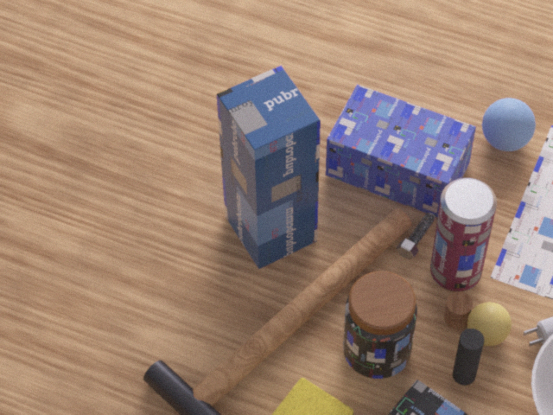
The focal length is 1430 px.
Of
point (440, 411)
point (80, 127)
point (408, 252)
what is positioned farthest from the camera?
point (80, 127)

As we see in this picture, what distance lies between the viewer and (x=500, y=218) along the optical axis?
4.924ft

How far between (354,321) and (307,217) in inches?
5.87

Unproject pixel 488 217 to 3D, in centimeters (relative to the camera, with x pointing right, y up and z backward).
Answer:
(19.9, -0.9, -134.6)

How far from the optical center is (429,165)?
145.8 centimetres

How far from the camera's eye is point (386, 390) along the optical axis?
1392 millimetres

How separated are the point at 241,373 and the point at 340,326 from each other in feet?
0.385

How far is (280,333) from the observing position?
1402 millimetres

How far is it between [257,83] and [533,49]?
1.407 feet

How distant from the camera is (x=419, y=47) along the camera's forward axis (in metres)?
1.629

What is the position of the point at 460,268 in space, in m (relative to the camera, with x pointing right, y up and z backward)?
(0.182, -0.060, -1.409)

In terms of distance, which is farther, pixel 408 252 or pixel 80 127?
pixel 80 127

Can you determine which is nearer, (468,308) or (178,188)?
(468,308)

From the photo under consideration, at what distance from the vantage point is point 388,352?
134.8 cm

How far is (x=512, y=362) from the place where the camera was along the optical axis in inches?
55.42

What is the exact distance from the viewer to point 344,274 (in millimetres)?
1438

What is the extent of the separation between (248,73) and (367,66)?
0.135 m
